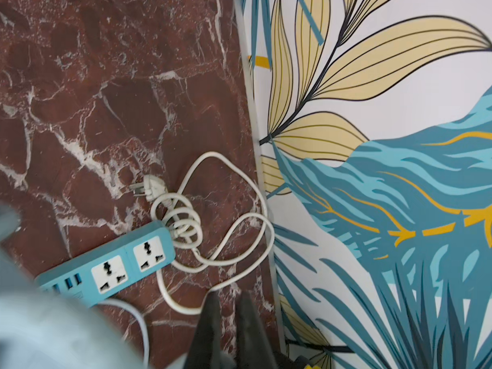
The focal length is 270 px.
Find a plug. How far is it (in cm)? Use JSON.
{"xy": [150, 188], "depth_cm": 37.4}
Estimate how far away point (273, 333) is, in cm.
58.1
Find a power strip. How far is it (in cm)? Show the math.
Location: (94, 275)
Edge pixels: (98, 247), (119, 290)
Apparent size = sqrt((119 - 98)^2 + (290 - 247)^2) = 48 px
True size: about 5.7 cm
Distance = focal length * true size / apparent size = 270 * 5.7 / 48 = 32.1 cm
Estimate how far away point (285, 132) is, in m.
0.520
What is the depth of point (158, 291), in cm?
41.6
